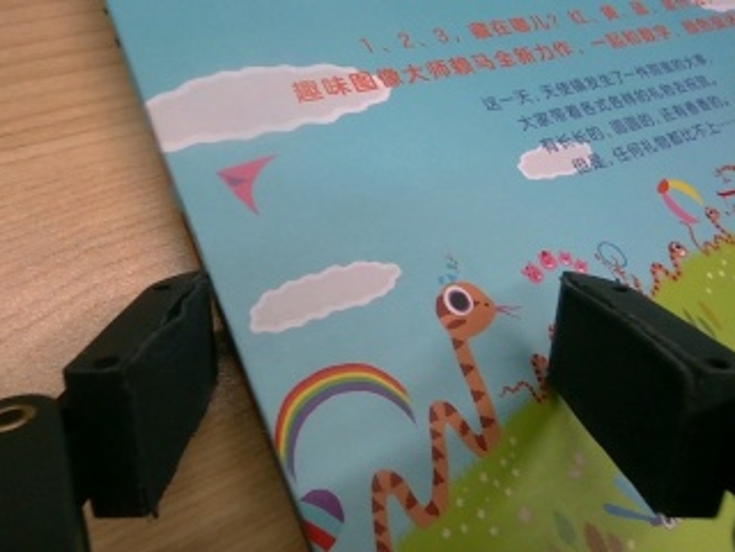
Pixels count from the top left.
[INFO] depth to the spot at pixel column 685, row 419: 6.7 cm
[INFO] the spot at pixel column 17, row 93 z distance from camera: 11.7 cm
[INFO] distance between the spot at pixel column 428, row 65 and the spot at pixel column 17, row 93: 10.4 cm
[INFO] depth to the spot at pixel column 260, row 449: 8.9 cm
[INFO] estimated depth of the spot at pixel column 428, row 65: 13.3 cm
